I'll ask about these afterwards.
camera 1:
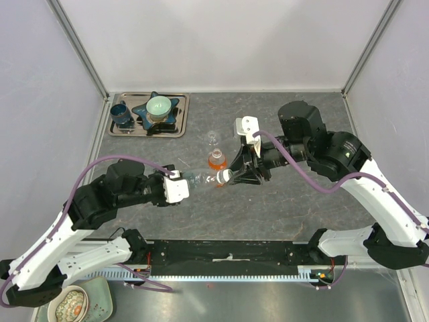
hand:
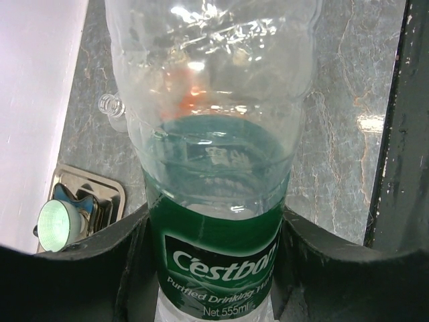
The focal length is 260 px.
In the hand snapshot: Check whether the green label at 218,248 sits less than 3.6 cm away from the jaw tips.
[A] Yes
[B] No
B
